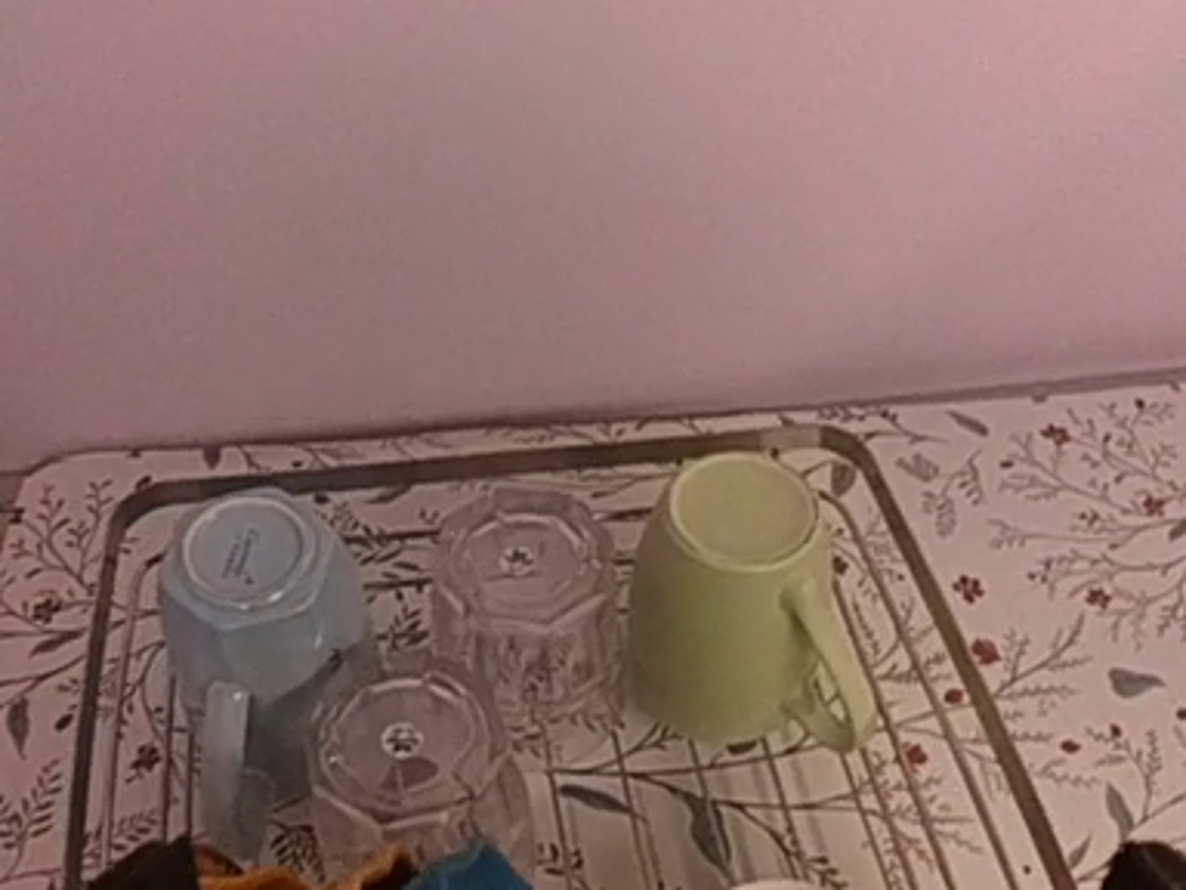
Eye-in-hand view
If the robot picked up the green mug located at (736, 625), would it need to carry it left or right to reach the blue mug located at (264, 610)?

Left.

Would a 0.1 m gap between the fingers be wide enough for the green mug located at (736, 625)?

Yes.

